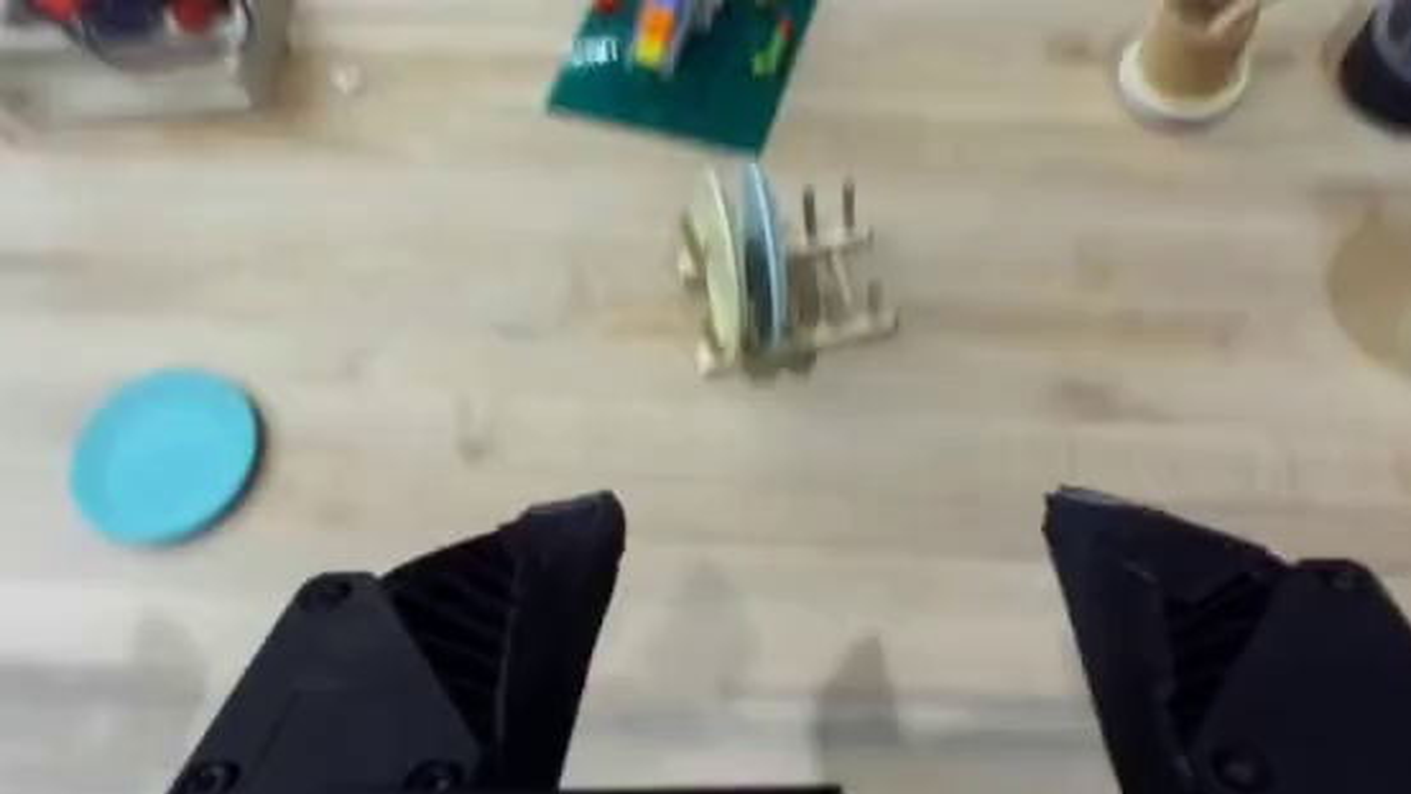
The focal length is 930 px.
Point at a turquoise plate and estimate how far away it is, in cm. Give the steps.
Location: (167, 455)
Opposite edges: (70, 458), (264, 458)
Apparent size = 264 − 70 = 194 px
Actual size ≈ 12.4 cm
Distance from the camera = focal length × actual size / apparent size = 930 × 12.4 / 194 = 59.4 cm
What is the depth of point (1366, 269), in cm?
61.0
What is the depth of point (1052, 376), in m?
0.592
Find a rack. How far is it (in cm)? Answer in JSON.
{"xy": [769, 266], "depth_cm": 49.8}
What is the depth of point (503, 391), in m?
0.598
